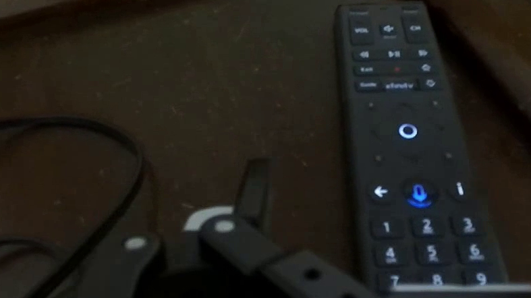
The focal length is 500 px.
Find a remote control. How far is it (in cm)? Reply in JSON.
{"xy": [426, 232], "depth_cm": 16.6}
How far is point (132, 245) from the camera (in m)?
0.10
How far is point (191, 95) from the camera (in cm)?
22.8
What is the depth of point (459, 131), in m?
0.19
